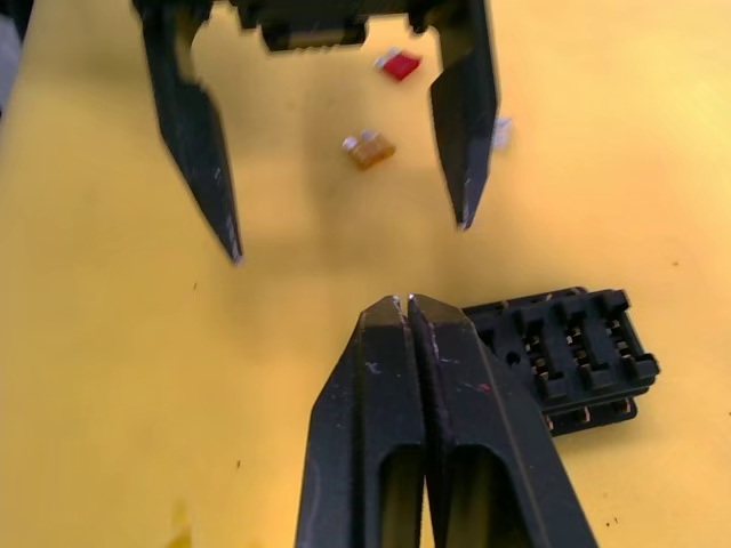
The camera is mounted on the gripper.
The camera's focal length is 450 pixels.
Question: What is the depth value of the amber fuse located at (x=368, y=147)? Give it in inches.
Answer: Approximately 7.9 inches

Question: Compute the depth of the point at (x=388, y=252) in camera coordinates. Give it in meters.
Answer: Approximately 0.186 meters

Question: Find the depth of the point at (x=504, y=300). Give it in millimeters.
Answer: Approximately 180 millimeters

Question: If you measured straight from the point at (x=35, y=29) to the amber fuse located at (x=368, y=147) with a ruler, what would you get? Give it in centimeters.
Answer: Approximately 19.1 centimeters

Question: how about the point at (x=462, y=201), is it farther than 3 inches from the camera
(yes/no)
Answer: Yes

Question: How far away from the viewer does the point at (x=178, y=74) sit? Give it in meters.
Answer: Approximately 0.125 meters

